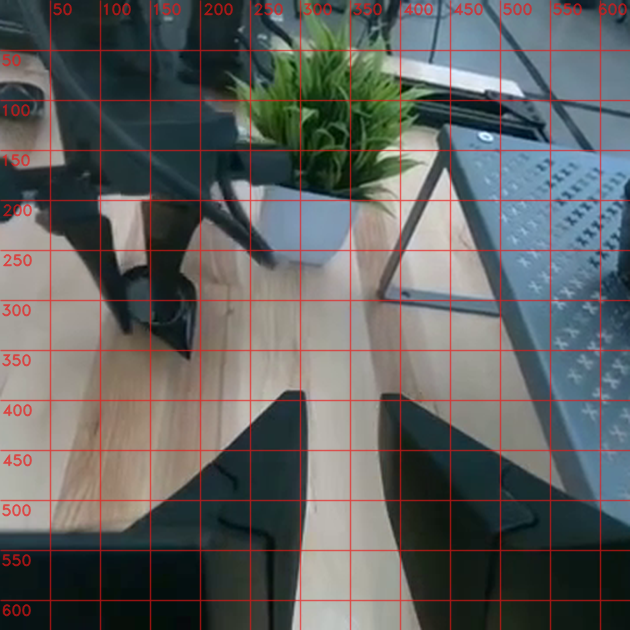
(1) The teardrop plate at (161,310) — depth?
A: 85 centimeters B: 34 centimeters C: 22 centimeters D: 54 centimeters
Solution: B
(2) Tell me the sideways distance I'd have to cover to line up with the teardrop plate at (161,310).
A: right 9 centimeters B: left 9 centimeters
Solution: B
